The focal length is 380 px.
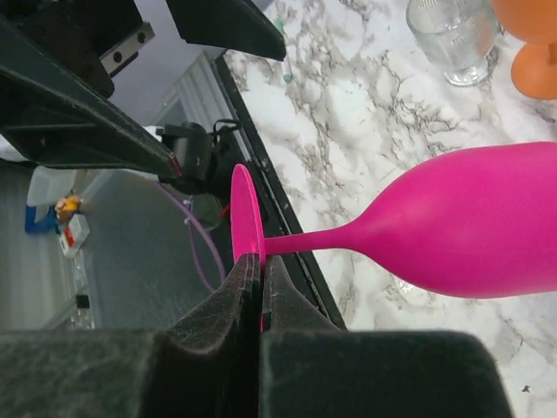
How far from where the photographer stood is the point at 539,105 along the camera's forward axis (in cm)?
37.7

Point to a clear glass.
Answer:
(454,27)

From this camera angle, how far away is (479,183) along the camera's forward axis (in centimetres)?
15.0

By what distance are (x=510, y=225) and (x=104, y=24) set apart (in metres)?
0.225

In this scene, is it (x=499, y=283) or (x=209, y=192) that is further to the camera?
(x=209, y=192)

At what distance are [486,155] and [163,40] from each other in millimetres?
674

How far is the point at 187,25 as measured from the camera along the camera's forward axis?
21.7 centimetres

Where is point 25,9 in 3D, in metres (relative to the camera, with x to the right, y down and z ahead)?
(-0.113, -0.090, 0.168)

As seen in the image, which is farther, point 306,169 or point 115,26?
point 306,169

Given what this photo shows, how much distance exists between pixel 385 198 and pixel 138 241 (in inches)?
26.30

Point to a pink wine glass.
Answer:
[497,232]

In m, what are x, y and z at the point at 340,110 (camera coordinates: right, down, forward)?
(0.085, -0.136, 0.521)

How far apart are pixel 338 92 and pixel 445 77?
0.143 m

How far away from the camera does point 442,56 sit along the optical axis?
36.8 centimetres

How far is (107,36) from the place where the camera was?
212mm

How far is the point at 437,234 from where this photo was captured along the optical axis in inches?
5.80

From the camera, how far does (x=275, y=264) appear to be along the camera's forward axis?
0.420 ft

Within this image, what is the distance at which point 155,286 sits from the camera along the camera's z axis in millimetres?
685

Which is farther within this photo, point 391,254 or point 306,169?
point 306,169
